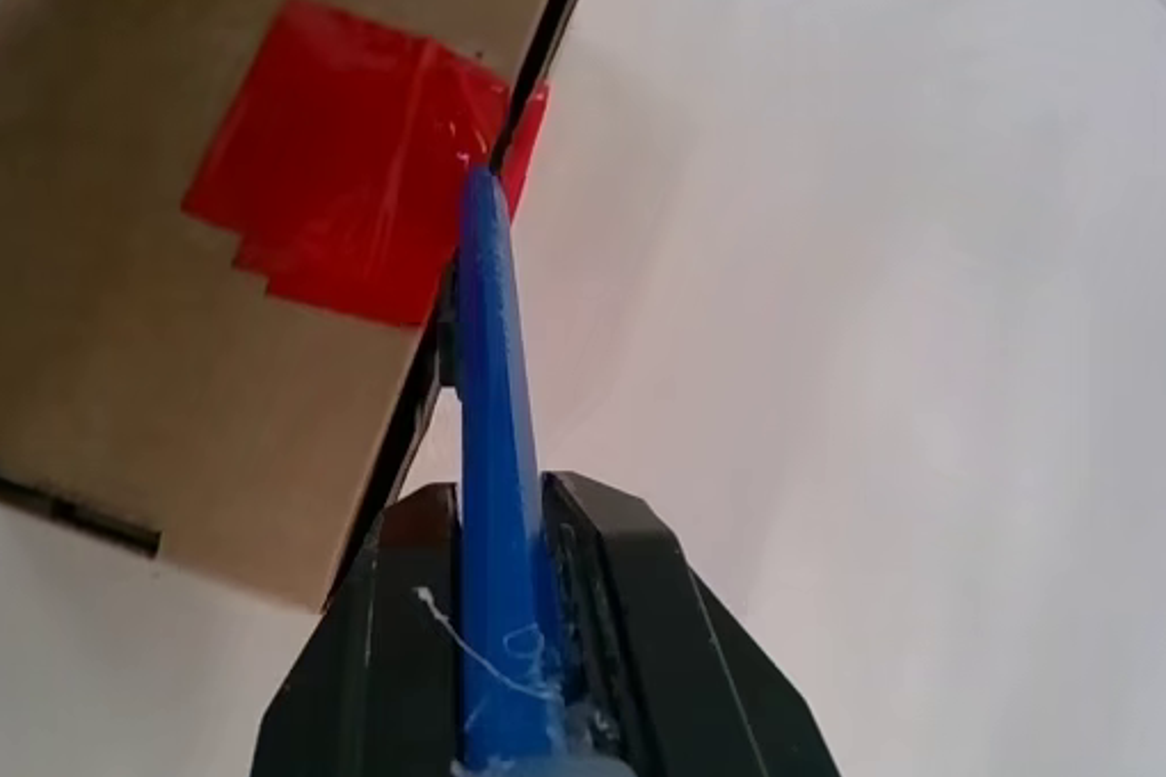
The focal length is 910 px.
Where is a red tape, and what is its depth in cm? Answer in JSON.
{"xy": [350, 161], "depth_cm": 13.5}
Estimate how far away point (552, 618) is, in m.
0.069
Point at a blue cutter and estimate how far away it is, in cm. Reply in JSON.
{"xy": [497, 478], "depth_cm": 8.0}
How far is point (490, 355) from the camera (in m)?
0.096
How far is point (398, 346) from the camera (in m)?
0.129
